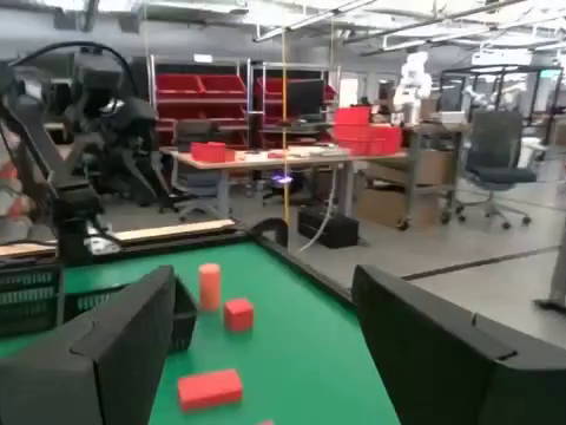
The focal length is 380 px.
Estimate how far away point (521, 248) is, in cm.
297.2
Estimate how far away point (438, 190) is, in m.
3.458
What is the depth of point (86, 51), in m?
0.520
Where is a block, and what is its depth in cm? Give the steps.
Pixel: (208, 390)
Opposite edges: (178, 395), (241, 384)
Apparent size = √((241 - 178)² + (395 - 384)²) = 64 px
Actual size ≈ 6.0 cm
Depth = focal length · actual size / apparent size = 380 · 6.0 / 64 = 35.6 cm
